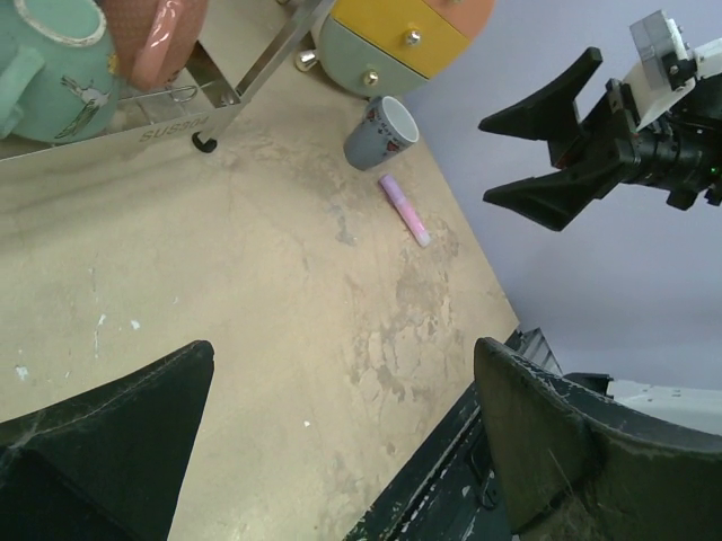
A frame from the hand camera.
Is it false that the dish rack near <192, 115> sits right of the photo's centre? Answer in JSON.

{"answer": "yes"}

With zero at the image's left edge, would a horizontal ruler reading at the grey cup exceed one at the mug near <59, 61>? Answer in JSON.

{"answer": "yes"}

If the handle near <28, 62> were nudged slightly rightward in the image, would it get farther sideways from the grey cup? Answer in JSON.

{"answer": "no"}

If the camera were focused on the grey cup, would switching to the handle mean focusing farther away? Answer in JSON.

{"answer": "no"}

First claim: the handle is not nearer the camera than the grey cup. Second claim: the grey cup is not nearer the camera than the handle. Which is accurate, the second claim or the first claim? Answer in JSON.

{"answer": "the second claim"}

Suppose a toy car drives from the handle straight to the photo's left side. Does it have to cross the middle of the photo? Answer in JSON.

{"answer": "no"}

